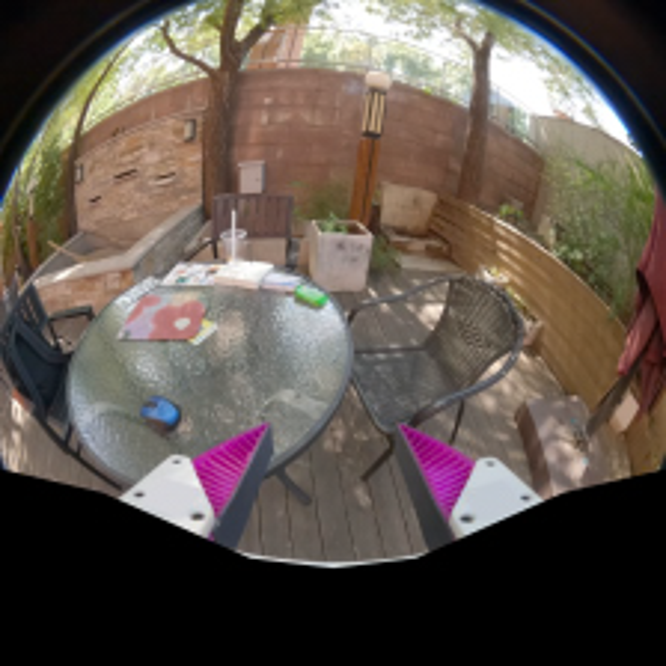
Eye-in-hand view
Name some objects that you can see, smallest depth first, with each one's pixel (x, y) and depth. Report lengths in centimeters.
- blue computer mouse: [156, 411], 35.5 cm
- red floral mouse pad: [159, 316], 58.7 cm
- green object: [310, 295], 70.3 cm
- open book: [248, 275], 73.9 cm
- black wicker chair: [471, 340], 92.5 cm
- black wicker chair: [260, 215], 134.4 cm
- wooden lamp post: [370, 156], 194.1 cm
- white square planter: [337, 263], 201.7 cm
- stone block: [402, 209], 336.2 cm

